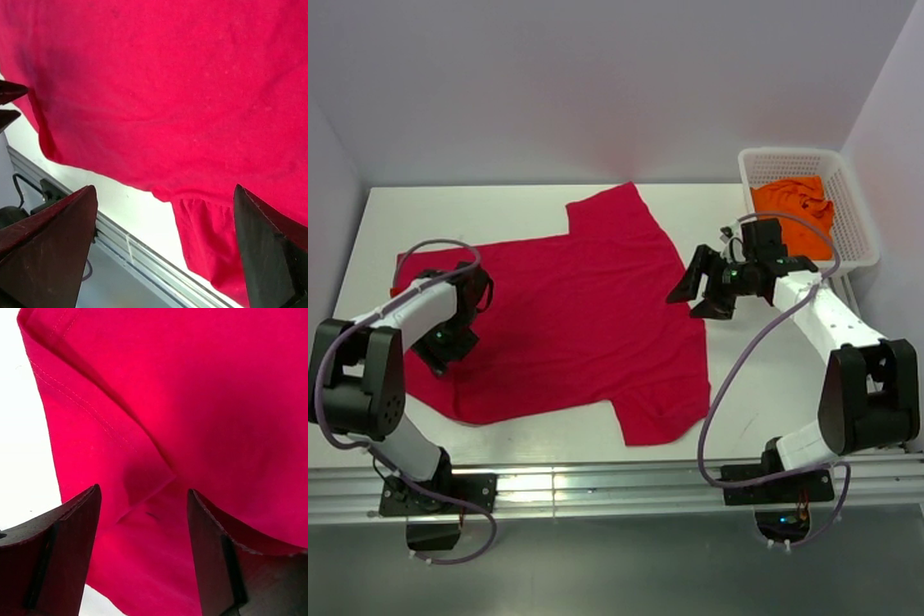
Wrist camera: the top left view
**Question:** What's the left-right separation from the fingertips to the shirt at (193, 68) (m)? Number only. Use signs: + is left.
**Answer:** -0.019

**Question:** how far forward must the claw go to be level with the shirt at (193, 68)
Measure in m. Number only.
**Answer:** 0.146

